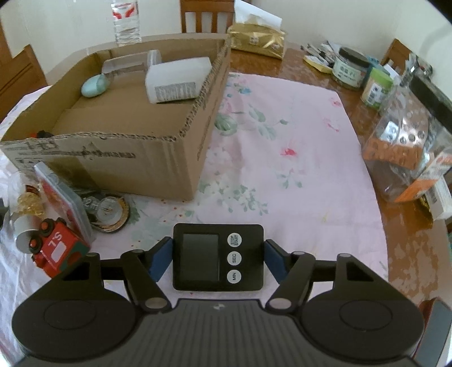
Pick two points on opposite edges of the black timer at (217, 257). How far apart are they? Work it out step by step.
Real size ≈ 4.4 cm
Opposite edges: (217, 291), (218, 224)
Size in the image = √((218 - 217)² + (291 - 224)²) = 67 px
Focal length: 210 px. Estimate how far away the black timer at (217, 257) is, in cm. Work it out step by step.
Depth = focal length · real size / size in the image = 210 · 4.4 / 67 = 13.8 cm
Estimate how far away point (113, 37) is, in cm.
94.6
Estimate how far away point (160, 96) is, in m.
0.233
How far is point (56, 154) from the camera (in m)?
0.143
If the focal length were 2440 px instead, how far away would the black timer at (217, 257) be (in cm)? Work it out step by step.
Depth = focal length · real size / size in the image = 2440 · 4.4 / 67 = 160.2 cm
